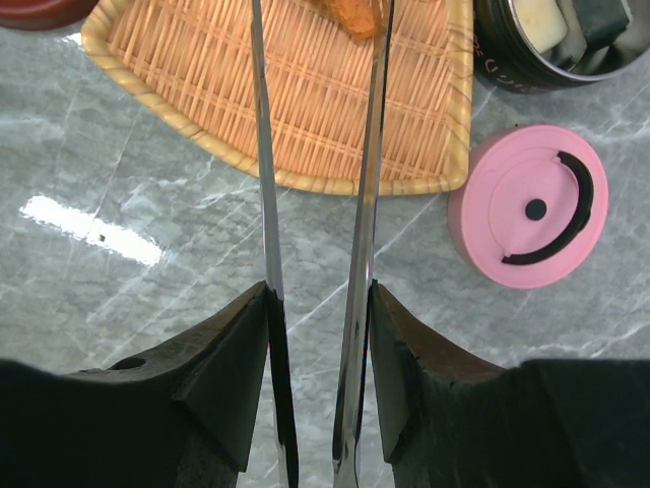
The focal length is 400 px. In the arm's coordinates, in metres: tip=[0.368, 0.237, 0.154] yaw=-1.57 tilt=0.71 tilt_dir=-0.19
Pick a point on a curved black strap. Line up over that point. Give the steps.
Curved black strap: pixel (581, 218)
Spot straight below the gripper: (295, 232)
Offset right in the image ~ 0.181 m
Offset up in the image ~ 0.014 m
Image right, in the arm's axes = (cos(yaw), sin(yaw)) = (cos(-1.57), sin(-1.57)) = (0.001, -1.000)
Image up, in the arm's axes = (-sin(yaw), cos(yaw)) = (1.000, 0.001)
Move = offset right * image right + offset up * image up = 0.181 * (0.001, -1.000) + 0.014 * (1.000, 0.001) = (0.014, -0.181) m
Target = tip + move = (0.368, 0.237) + (0.014, -0.181) = (0.382, 0.056) m
Distance to move = sqrt(0.014**2 + (-0.181)**2) = 0.182 m
Lined up already (within 0.02 m)? 0.182 >= 0.02, so no
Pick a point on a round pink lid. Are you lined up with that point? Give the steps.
Round pink lid: pixel (529, 210)
Spot straight below the gripper: (295, 232)
Offset right in the image ~ 0.172 m
Offset up in the image ~ 0.015 m
Image right, in the arm's axes = (cos(yaw), sin(yaw)) = (cos(-1.57), sin(-1.57)) = (0.001, -1.000)
Image up, in the arm's axes = (-sin(yaw), cos(yaw)) = (1.000, 0.001)
Move = offset right * image right + offset up * image up = 0.172 * (0.001, -1.000) + 0.015 * (1.000, 0.001) = (0.015, -0.172) m
Target = tip + move = (0.368, 0.237) + (0.015, -0.172) = (0.383, 0.065) m
Distance to move = sqrt(0.015**2 + (-0.172)**2) = 0.173 m
Lined up (within 0.02 m)? 0.173 >= 0.02, so no
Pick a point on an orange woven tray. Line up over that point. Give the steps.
Orange woven tray: pixel (177, 53)
Spot straight below the gripper: (295, 232)
Offset right in the image ~ -0.070 m
Offset up in the image ~ 0.111 m
Image right, in the arm's axes = (cos(yaw), sin(yaw)) = (cos(-1.57), sin(-1.57)) = (0.001, -1.000)
Image up, in the arm's axes = (-sin(yaw), cos(yaw)) = (1.000, 0.001)
Move = offset right * image right + offset up * image up = -0.070 * (0.001, -1.000) + 0.111 * (1.000, 0.001) = (0.111, 0.070) m
Target = tip + move = (0.368, 0.237) + (0.111, 0.070) = (0.479, 0.307) m
Distance to move = sqrt(0.111**2 + 0.070**2) = 0.131 m
Lined up already (within 0.02 m)? 0.131 >= 0.02, so no
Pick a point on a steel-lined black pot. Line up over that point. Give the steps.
Steel-lined black pot: pixel (506, 58)
Spot straight below the gripper: (295, 232)
Offset right in the image ~ 0.126 m
Offset up in the image ~ 0.111 m
Image right, in the arm's axes = (cos(yaw), sin(yaw)) = (cos(-1.57), sin(-1.57)) = (0.001, -1.000)
Image up, in the arm's axes = (-sin(yaw), cos(yaw)) = (1.000, 0.001)
Move = offset right * image right + offset up * image up = 0.126 * (0.001, -1.000) + 0.111 * (1.000, 0.001) = (0.111, -0.126) m
Target = tip + move = (0.368, 0.237) + (0.111, -0.126) = (0.479, 0.111) m
Distance to move = sqrt(0.111**2 + (-0.126)**2) = 0.168 m
Lined up already (within 0.02 m)? 0.168 >= 0.02, so no
